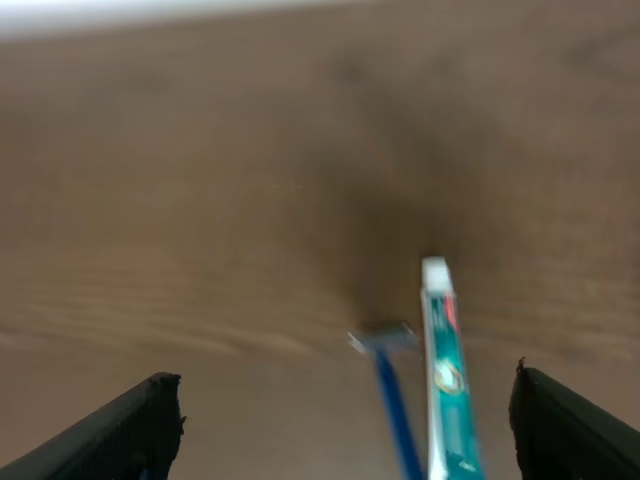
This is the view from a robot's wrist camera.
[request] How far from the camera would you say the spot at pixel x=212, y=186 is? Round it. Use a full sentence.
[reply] The distance between the lens and the spot at pixel x=212, y=186 is 14 inches.
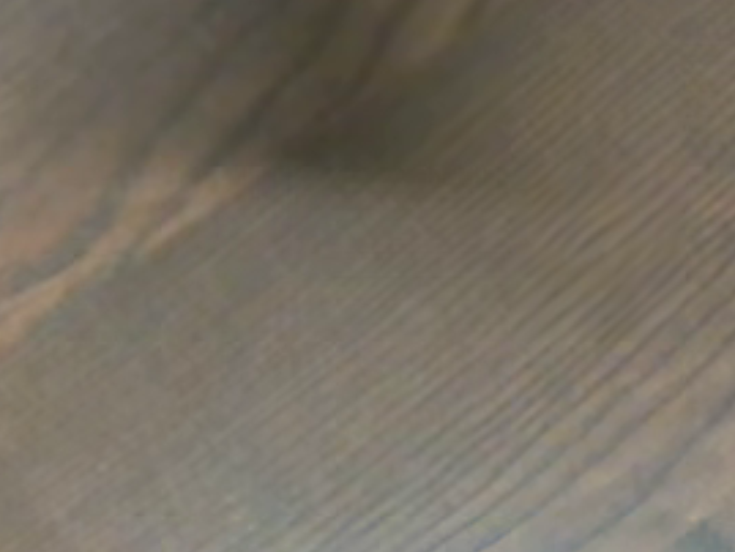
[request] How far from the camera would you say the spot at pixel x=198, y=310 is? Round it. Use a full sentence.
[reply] The distance between the lens and the spot at pixel x=198, y=310 is 12 inches.
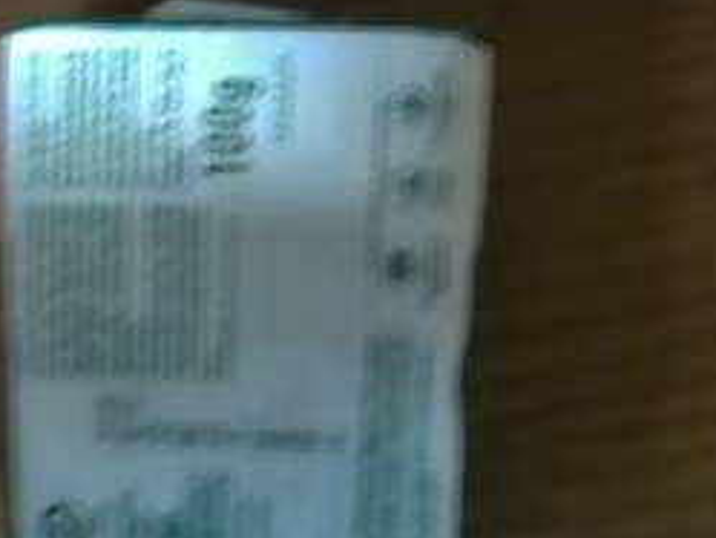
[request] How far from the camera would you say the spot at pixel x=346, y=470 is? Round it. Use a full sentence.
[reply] The distance between the lens and the spot at pixel x=346, y=470 is 4 inches.
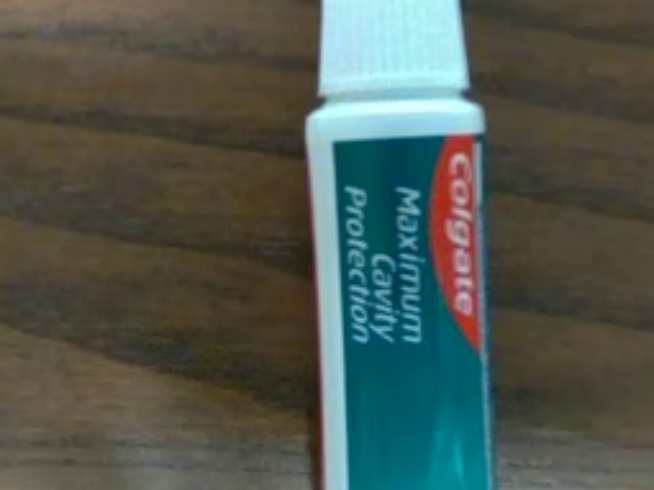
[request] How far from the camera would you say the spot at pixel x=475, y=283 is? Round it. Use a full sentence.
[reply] The distance between the lens and the spot at pixel x=475, y=283 is 4 inches.
